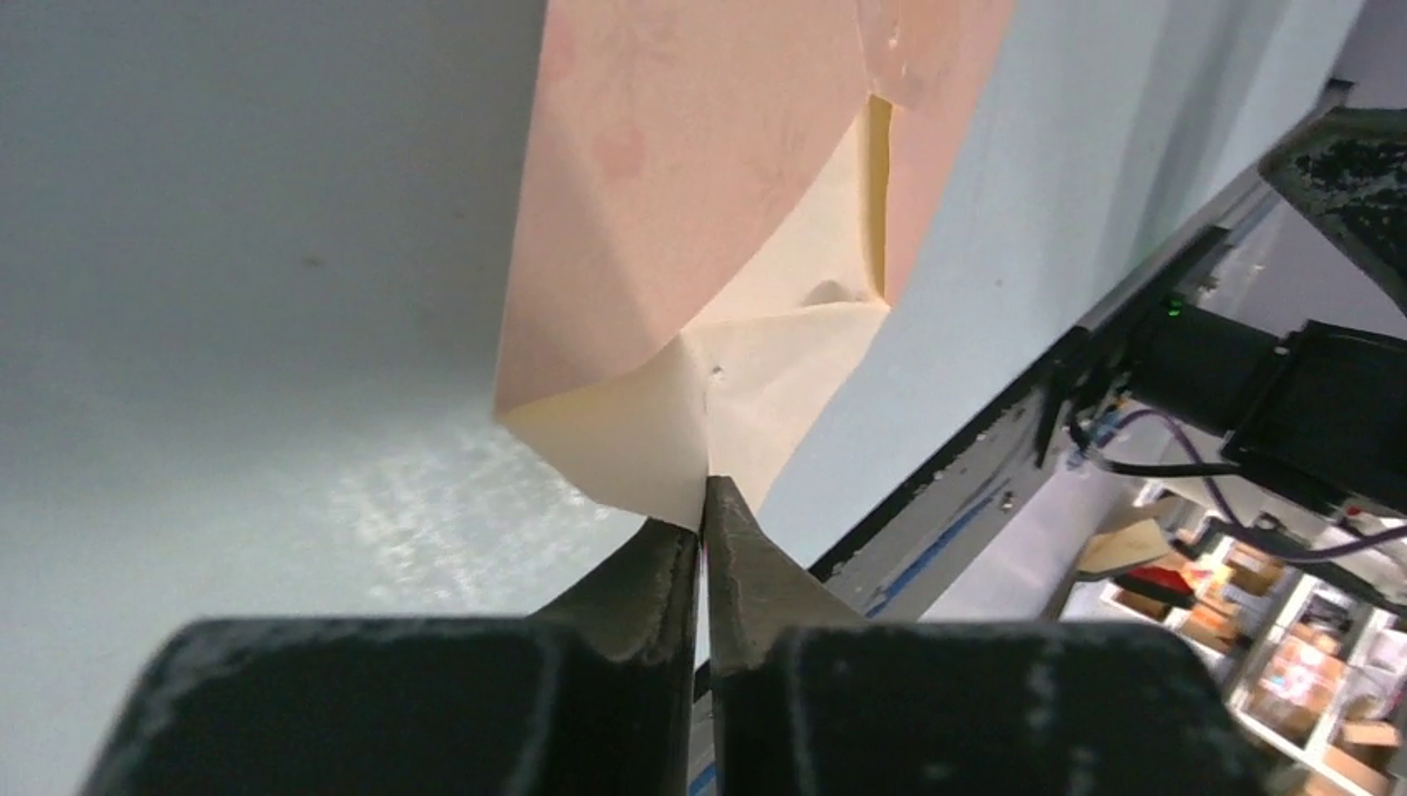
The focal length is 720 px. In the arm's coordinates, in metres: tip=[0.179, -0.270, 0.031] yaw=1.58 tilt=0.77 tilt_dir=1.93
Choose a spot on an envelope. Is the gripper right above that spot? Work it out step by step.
Envelope: pixel (749, 125)
Spot straight below the gripper: (629, 435)
Error right in the image: about 0.029 m
Error up in the image: about 0.065 m
Image right, in the arm's axes = (cos(yaw), sin(yaw)) = (cos(1.58), sin(1.58)) = (-0.009, 1.000)
Image up, in the arm's axes = (-sin(yaw), cos(yaw)) = (-1.000, -0.009)
Move = error right * image right + error up * image up = 0.029 * (-0.009, 1.000) + 0.065 * (-1.000, -0.009) = (-0.065, 0.028) m
Goal = tip + move = (0.179, -0.270) + (-0.065, 0.028) = (0.114, -0.242) m
Distance to move = sqrt((-0.065)^2 + 0.028^2) = 0.071 m
Lined up (within 0.02 m)? 0.071 >= 0.02, so no
